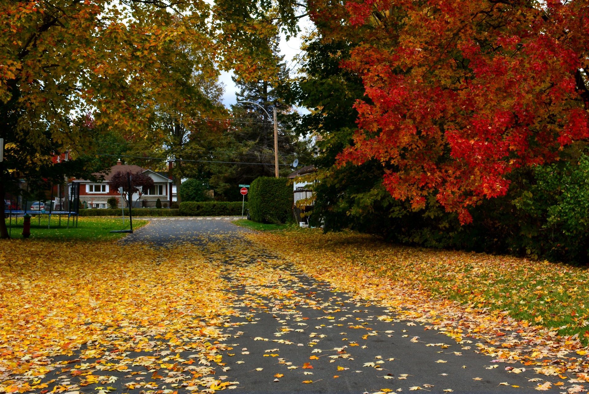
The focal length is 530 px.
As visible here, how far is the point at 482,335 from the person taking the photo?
6.36 m

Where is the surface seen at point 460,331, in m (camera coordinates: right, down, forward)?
(2.04, 1.65, 6.54)

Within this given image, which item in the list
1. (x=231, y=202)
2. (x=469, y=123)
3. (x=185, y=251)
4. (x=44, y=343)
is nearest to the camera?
(x=44, y=343)

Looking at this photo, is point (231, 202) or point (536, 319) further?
point (231, 202)

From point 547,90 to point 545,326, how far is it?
4.88 metres

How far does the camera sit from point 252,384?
4625 millimetres

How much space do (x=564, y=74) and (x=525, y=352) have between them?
515 centimetres

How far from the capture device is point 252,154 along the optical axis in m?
60.1

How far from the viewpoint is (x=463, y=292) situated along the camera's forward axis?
352 inches

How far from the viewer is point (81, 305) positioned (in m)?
8.46

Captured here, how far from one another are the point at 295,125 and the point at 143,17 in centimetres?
565

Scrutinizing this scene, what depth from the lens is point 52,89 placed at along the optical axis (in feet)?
47.9

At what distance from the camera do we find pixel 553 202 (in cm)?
1109

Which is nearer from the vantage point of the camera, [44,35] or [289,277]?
[289,277]

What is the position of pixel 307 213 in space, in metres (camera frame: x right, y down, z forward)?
(0.43, 0.53, 17.05)

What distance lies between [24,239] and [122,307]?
13.3 metres

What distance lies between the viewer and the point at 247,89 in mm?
63969

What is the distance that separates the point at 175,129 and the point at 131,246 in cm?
4433

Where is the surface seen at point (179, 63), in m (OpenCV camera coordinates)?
(-3.48, -4.05, 16.20)

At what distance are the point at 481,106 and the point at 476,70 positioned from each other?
0.68 m

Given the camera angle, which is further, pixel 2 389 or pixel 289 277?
pixel 289 277

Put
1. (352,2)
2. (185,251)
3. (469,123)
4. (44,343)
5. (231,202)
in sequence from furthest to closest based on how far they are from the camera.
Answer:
(231,202), (185,251), (352,2), (469,123), (44,343)

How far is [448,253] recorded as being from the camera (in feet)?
45.4
